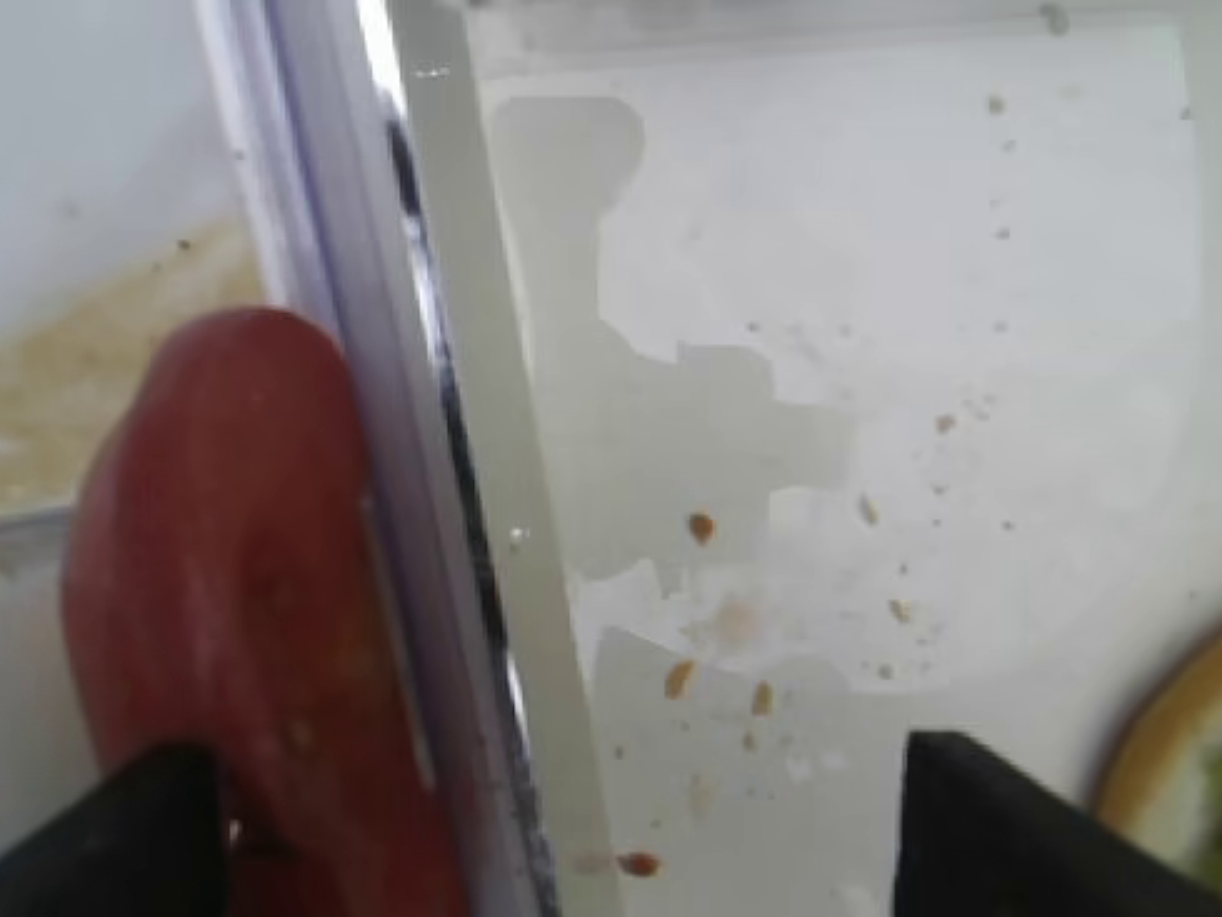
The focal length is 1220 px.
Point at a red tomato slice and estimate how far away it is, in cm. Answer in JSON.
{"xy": [218, 593], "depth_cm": 11.6}
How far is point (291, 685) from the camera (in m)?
0.121
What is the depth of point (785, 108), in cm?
16.0
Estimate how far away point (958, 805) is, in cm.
10.3
